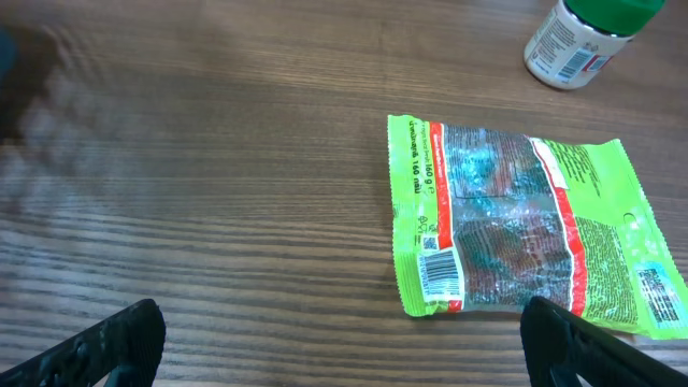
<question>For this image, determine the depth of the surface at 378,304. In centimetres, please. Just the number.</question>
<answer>20</answer>
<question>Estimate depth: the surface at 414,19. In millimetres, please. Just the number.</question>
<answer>347</answer>
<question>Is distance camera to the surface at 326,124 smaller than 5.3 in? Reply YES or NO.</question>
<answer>NO.</answer>
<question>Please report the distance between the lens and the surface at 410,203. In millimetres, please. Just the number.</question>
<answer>223</answer>
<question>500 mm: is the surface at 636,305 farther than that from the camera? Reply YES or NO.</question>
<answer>NO.</answer>
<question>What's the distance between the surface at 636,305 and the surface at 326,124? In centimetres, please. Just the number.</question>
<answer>23</answer>
